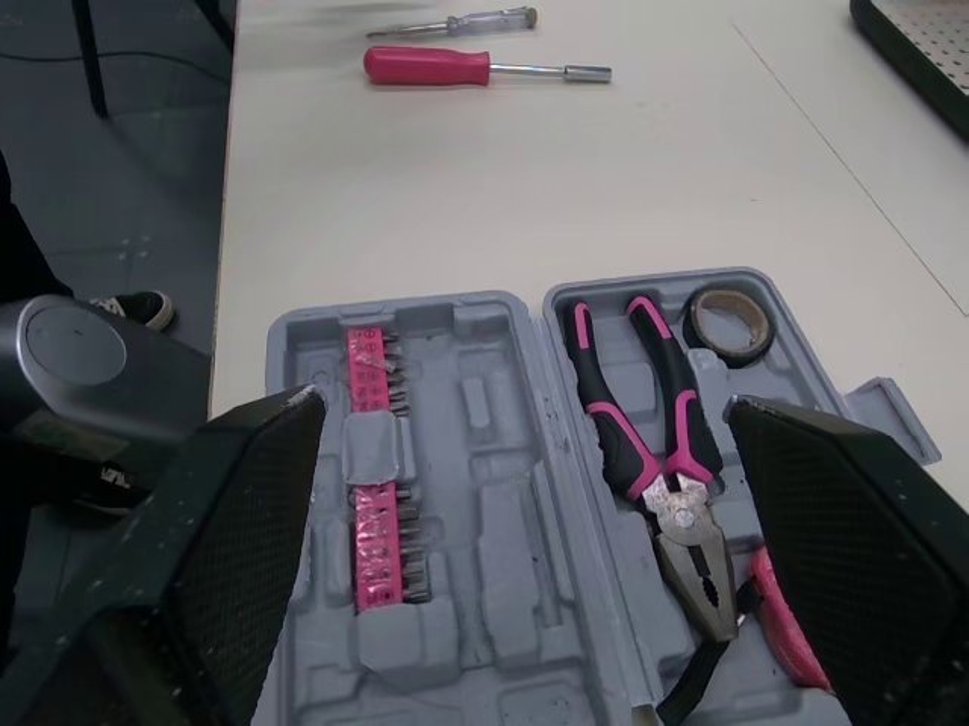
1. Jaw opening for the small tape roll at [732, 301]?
Approximately 4.2 cm.
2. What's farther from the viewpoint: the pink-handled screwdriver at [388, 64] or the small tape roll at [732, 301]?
The pink-handled screwdriver.
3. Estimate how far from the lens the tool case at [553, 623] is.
Approximately 20.8 cm.
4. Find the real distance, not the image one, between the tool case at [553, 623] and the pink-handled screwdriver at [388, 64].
Approximately 36.5 cm.
